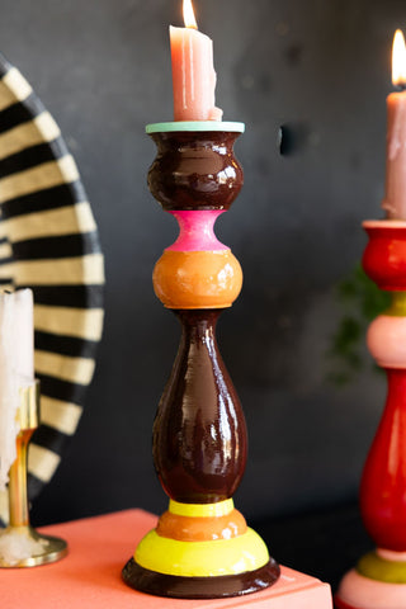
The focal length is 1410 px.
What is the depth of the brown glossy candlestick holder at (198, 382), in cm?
86.6
